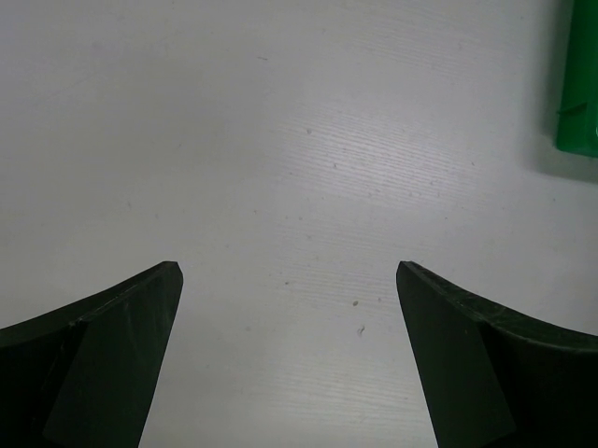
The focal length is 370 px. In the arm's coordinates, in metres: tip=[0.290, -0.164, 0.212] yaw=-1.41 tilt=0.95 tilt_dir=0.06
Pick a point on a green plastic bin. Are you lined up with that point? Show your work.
Green plastic bin: pixel (577, 114)
Spot straight below the gripper: (267, 257)
Offset right in the image ~ 0.303 m
Offset up in the image ~ 0.139 m
Image right, in the arm's axes = (cos(yaw), sin(yaw)) = (cos(-1.41), sin(-1.41)) = (0.160, -0.987)
Image up, in the arm's axes = (-sin(yaw), cos(yaw)) = (0.987, 0.160)
Move = offset right * image right + offset up * image up = 0.303 * (0.160, -0.987) + 0.139 * (0.987, 0.160) = (0.186, -0.277) m
Target = tip + move = (0.290, -0.164) + (0.186, -0.277) = (0.476, -0.441) m
Length of the move = sqrt(0.186**2 + (-0.277)**2) = 0.334 m
Lined up (within 0.02 m)? 0.334 >= 0.02, so no
